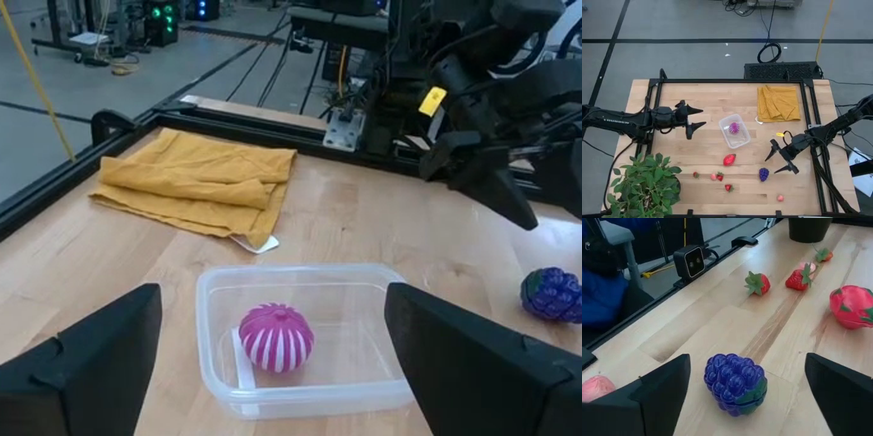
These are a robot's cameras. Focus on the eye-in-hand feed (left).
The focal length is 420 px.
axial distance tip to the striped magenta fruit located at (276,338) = 16.3 cm
